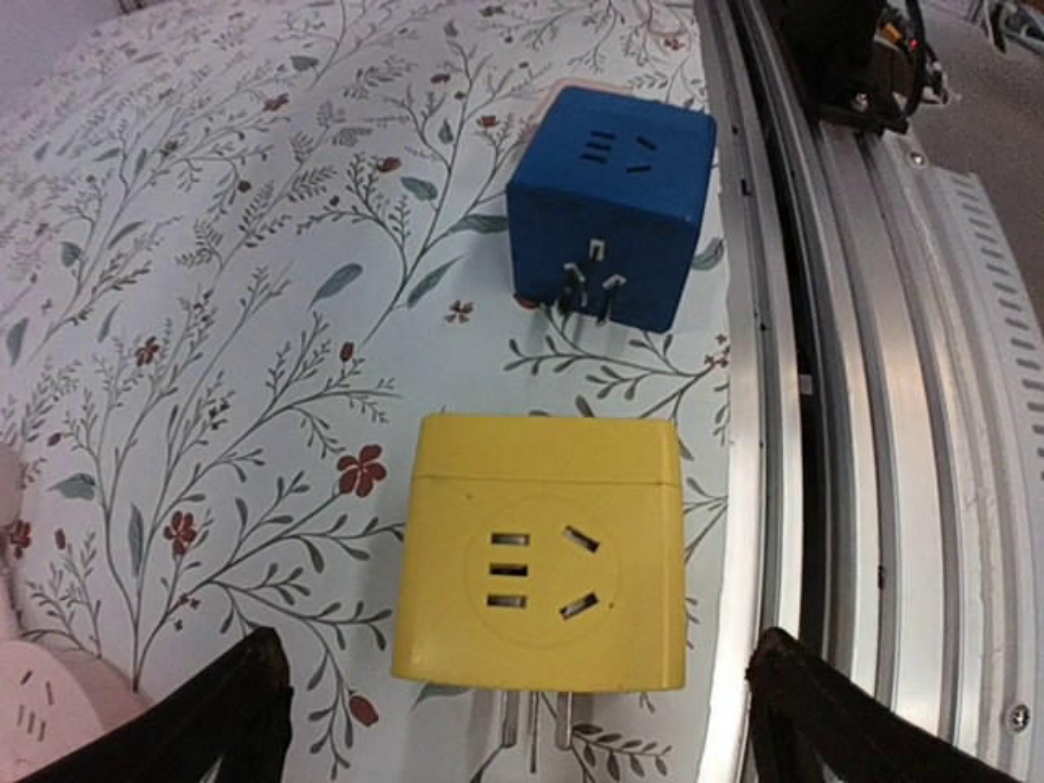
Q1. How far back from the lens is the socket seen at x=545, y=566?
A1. approx. 10.5 centimeters

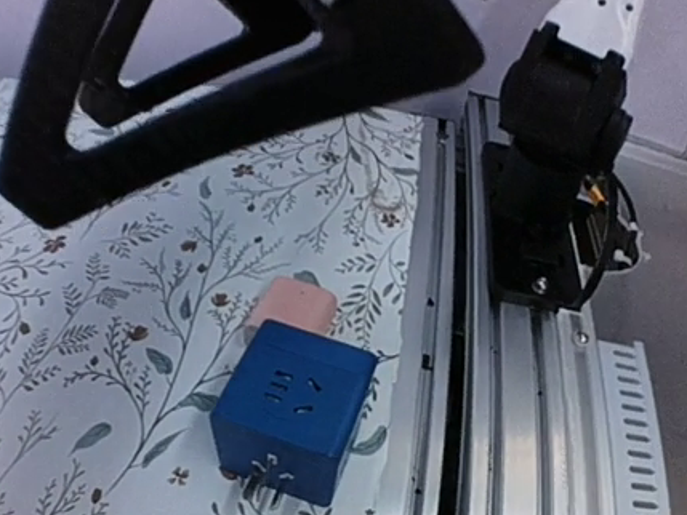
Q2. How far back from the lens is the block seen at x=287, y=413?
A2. approx. 22.8 centimeters

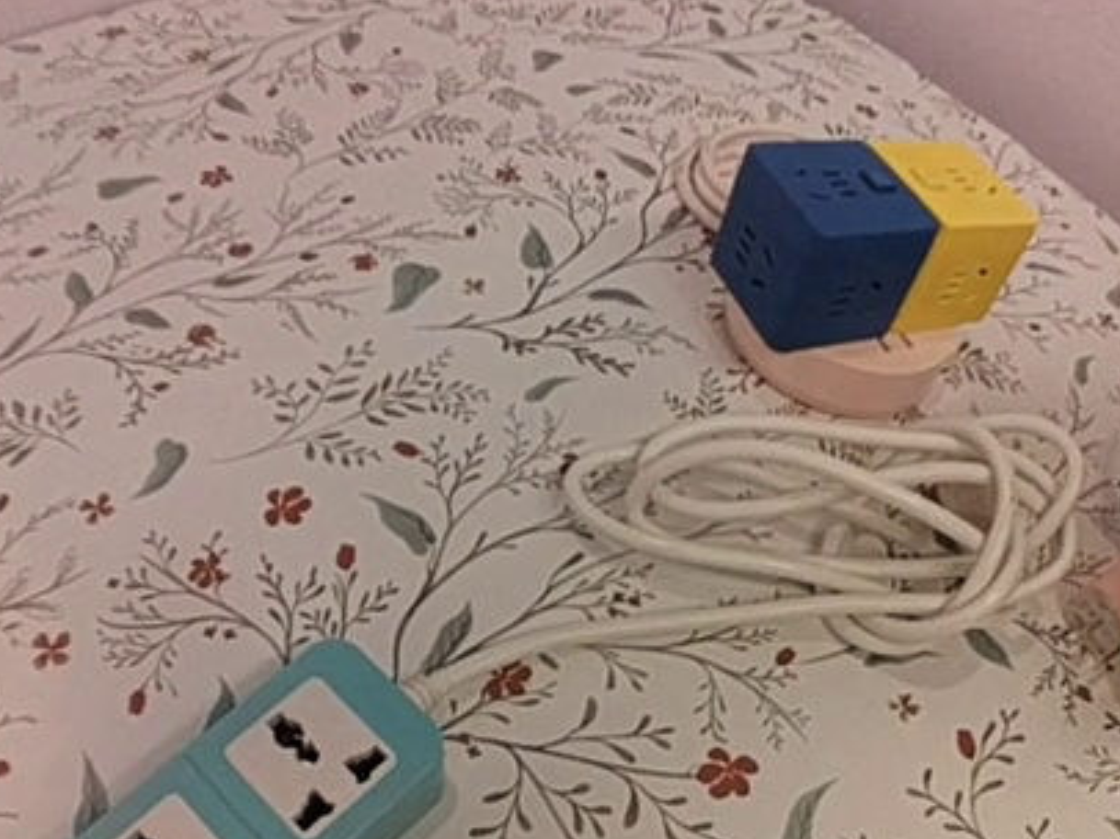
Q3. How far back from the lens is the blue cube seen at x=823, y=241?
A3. approx. 31.1 centimeters

